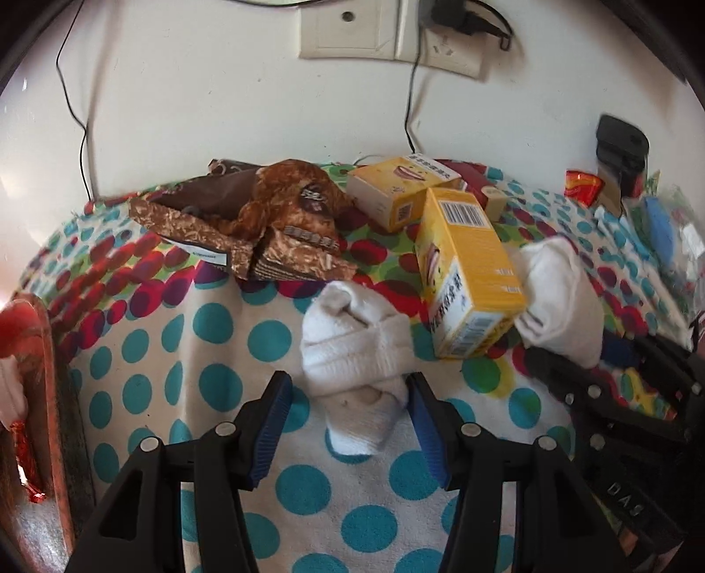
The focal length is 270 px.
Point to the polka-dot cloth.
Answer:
(198, 375)

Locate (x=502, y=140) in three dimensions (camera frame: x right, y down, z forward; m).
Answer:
(0.179, -0.190, 0.233)

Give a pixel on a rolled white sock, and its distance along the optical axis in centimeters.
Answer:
(353,348), 10.3 centimeters

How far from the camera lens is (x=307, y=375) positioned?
0.106 meters

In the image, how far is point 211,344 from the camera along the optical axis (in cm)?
12.6

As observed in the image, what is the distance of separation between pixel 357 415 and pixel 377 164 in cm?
18.7

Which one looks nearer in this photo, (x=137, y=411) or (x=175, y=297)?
(x=137, y=411)

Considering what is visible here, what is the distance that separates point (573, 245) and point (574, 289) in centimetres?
18.5

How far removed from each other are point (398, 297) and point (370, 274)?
0.075 feet

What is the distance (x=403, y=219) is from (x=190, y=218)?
145 millimetres

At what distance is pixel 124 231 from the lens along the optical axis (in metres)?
0.194

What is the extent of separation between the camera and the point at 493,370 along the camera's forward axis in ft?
0.437

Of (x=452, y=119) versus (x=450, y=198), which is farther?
(x=452, y=119)

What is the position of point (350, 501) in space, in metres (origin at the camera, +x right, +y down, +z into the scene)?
(0.001, 0.086, 0.096)

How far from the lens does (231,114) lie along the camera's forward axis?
0.195 metres

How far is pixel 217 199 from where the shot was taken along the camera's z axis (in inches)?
4.10

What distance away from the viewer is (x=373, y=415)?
3.84 inches

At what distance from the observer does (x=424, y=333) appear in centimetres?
14.6

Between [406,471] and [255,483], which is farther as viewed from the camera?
[406,471]
